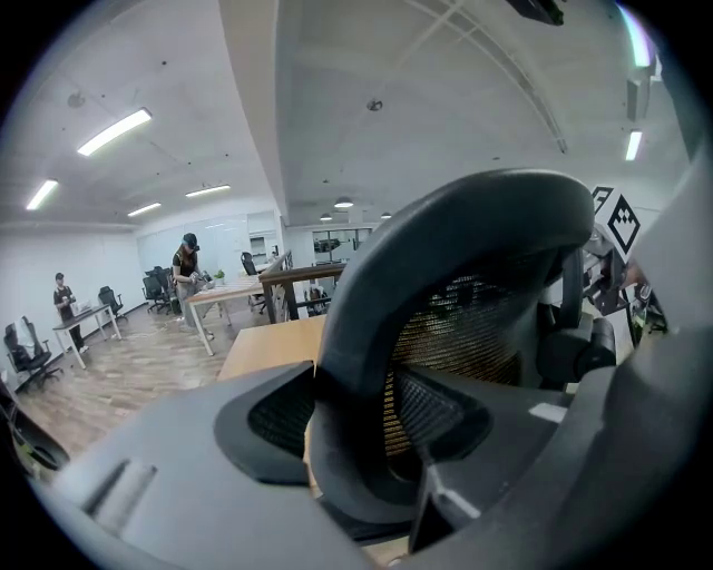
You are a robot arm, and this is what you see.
Operator: Is pixel (242, 173) out past 5.6 ft from the camera?
A. Yes B. No
Robot: A. Yes
Operator: How far does pixel (319, 326) lie from the point of view of this shot?
A. 3.0 ft B. 1.5 ft
Robot: A. 3.0 ft
Operator: I need to know which of pixel (266, 145) and pixel (251, 146) is farther from the camera.
A. pixel (251, 146) B. pixel (266, 145)
Robot: A. pixel (251, 146)
